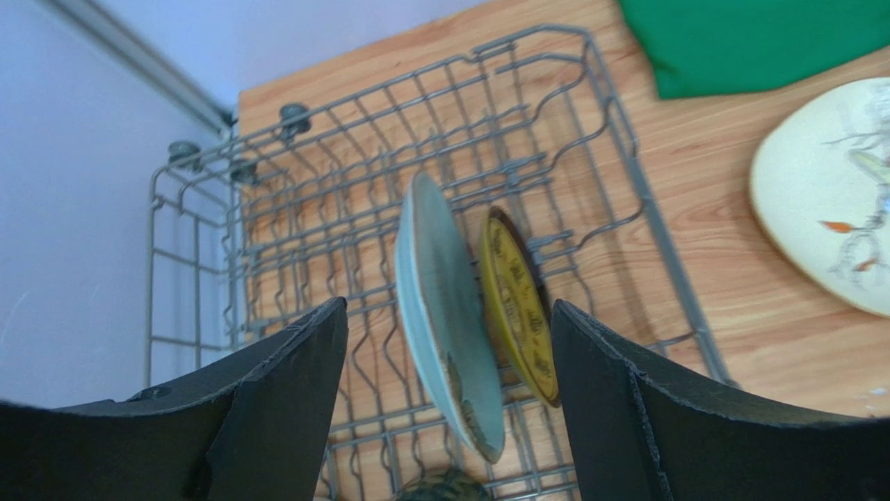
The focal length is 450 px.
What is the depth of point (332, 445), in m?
0.408
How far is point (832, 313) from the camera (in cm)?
34.6
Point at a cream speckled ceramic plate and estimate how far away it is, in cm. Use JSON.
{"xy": [820, 169], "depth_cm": 37.0}
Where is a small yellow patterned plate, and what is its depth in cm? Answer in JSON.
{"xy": [530, 322], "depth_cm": 37.8}
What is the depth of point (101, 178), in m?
0.425
